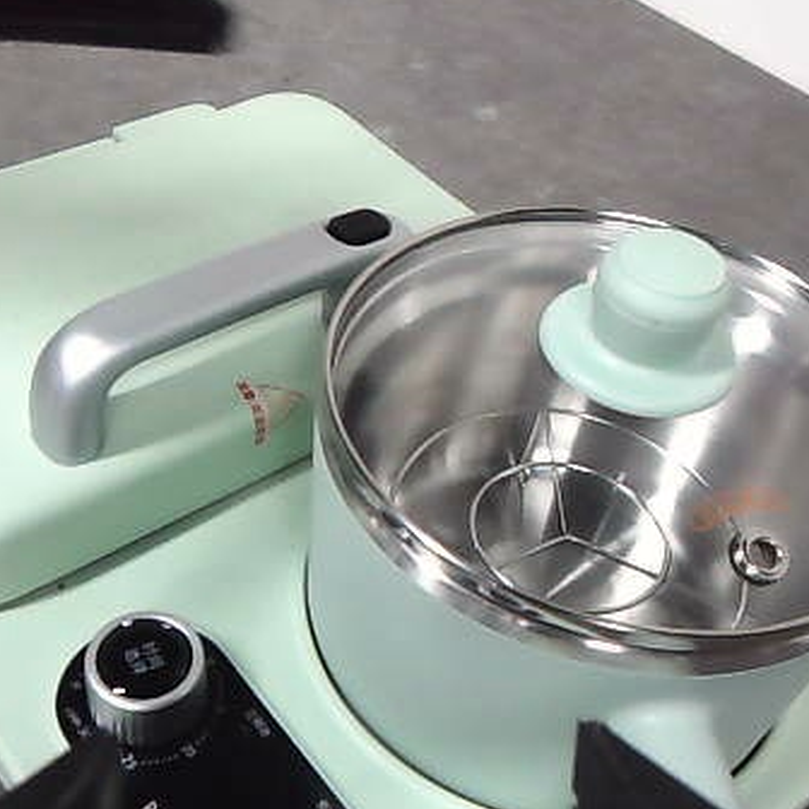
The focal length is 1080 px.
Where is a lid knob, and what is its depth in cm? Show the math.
Position in the image: (641, 338)
Endpoints: (542, 322), (730, 322)
Size in the image = 730 - 542 = 188 px
Actual size: about 4.4 cm
Depth = focal length * actual size / size in the image = 1080 * 4.4 / 188 = 25.3 cm
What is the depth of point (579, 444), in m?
0.306
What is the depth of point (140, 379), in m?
0.328
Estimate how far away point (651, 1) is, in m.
0.767
